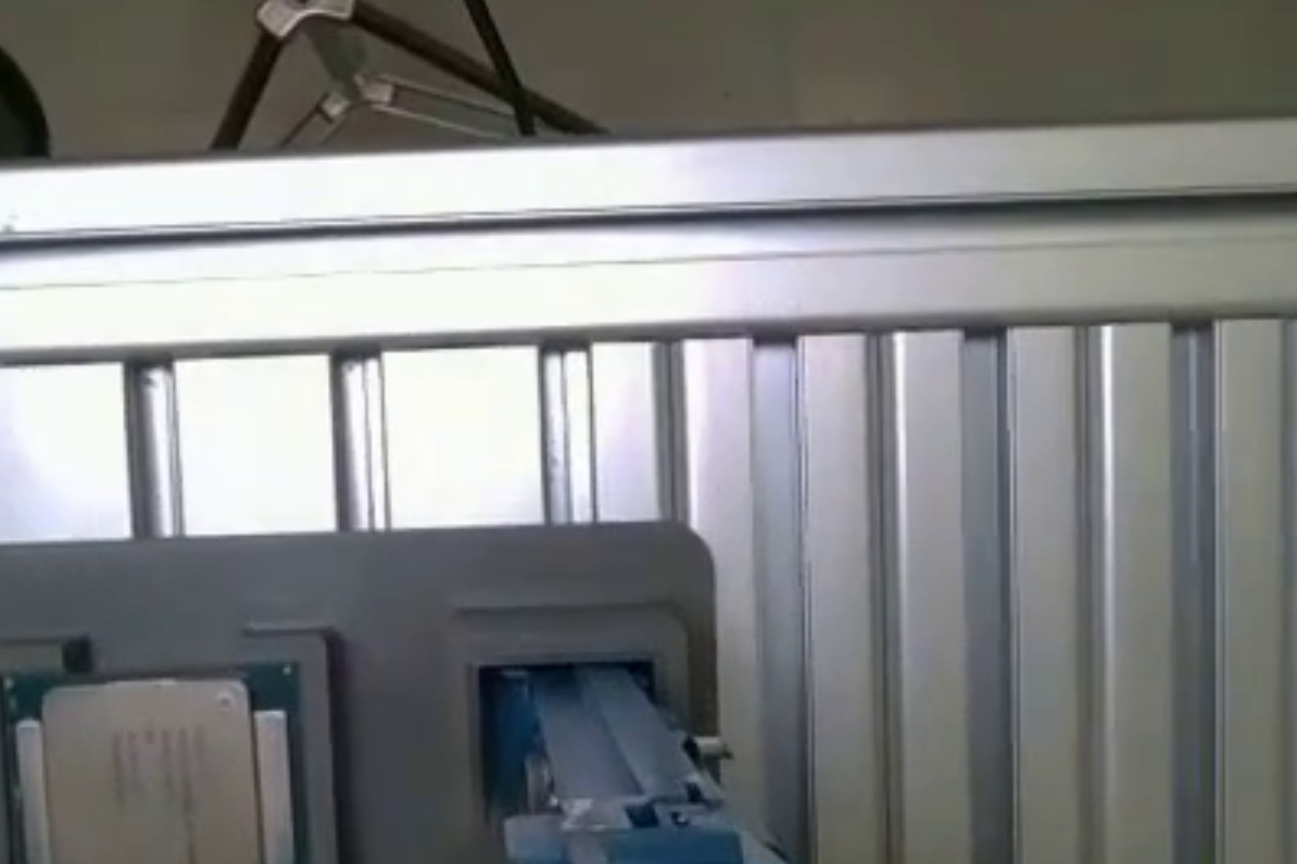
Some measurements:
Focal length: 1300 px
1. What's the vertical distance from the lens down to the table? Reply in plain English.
The lens's height over the table is 10 inches.
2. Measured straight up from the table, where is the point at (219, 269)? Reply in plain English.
The point at (219, 269) is 0 inches above the table.
